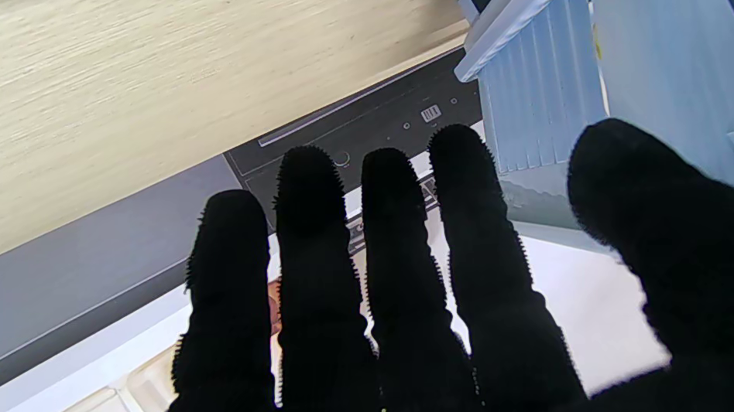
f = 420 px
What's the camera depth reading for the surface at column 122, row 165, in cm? 37.1cm
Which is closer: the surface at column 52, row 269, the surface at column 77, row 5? the surface at column 77, row 5
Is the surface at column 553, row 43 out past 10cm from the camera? yes
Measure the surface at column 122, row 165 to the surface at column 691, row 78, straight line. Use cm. 39.7cm
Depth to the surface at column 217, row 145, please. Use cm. 44.2cm
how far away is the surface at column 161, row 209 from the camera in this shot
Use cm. 51.5cm
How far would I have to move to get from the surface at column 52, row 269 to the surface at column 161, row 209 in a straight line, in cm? 12.3cm
